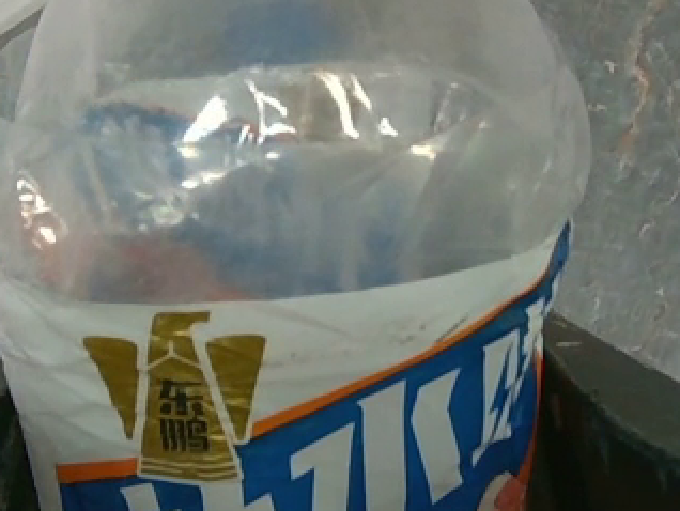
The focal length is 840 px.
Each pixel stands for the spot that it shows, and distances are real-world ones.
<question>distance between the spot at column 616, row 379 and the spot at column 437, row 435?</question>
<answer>about 27 millimeters</answer>
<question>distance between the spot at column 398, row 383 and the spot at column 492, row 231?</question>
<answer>about 16 millimeters</answer>
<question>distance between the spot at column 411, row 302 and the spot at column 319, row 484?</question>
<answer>about 19 millimeters</answer>
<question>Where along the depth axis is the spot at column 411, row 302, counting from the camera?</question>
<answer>about 73 millimeters</answer>
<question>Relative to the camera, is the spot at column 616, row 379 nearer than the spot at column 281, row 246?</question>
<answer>nope</answer>
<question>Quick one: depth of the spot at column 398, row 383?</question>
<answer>about 75 millimeters</answer>
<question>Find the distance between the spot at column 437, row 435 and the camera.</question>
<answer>about 79 millimeters</answer>
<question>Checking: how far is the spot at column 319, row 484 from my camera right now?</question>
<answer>about 77 millimeters</answer>
